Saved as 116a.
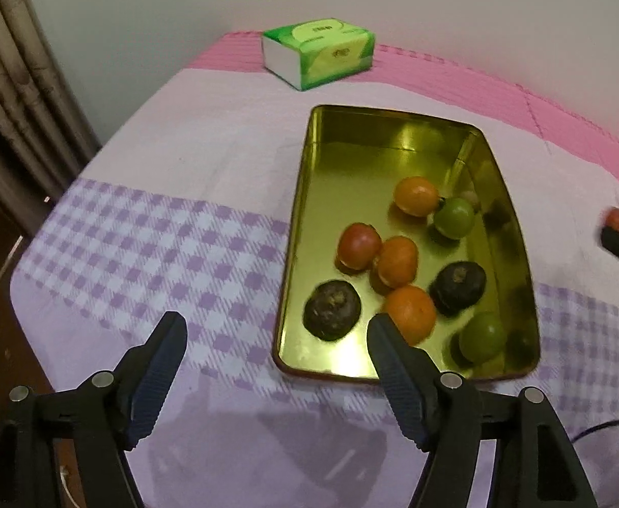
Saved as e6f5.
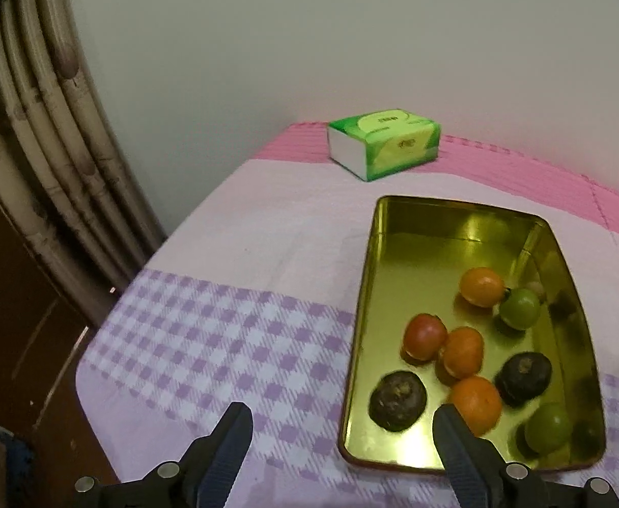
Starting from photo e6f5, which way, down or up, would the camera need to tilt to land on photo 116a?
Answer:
down
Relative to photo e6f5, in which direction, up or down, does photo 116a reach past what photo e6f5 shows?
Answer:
down
